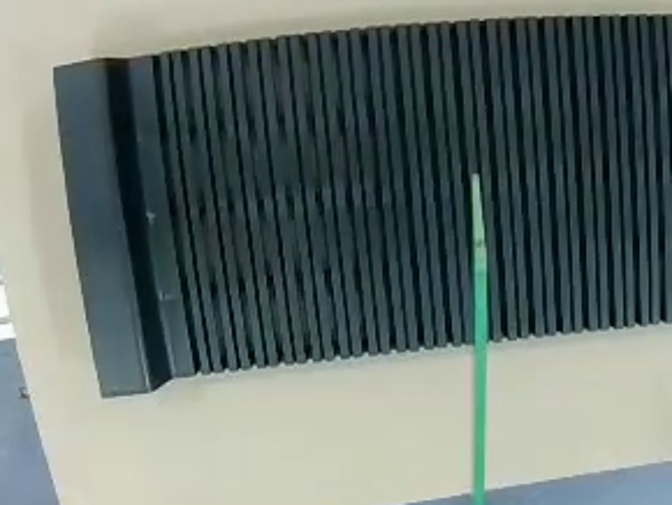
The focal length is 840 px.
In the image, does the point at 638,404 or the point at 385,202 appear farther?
the point at 638,404

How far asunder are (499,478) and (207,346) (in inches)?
7.75

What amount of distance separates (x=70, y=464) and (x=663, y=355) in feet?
1.235

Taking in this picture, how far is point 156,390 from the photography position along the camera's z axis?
438mm

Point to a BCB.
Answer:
[478,357]

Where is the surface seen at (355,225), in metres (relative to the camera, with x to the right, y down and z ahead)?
(0.010, -0.015, 0.449)

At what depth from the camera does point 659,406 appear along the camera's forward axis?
1.582ft

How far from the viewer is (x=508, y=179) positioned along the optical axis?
17.42 inches

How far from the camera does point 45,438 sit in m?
0.491

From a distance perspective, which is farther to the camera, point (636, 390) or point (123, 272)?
point (636, 390)

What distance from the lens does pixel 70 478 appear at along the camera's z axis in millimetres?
495

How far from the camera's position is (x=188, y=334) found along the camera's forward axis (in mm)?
456

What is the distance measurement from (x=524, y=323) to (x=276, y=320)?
0.139 meters

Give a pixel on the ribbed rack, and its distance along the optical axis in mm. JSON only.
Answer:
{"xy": [302, 218], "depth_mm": 446}

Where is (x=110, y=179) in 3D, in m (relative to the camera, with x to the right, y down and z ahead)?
(-0.118, -0.039, 0.420)

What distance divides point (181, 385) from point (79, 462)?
0.087 meters

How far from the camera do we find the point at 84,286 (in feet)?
1.404

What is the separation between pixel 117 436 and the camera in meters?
0.490
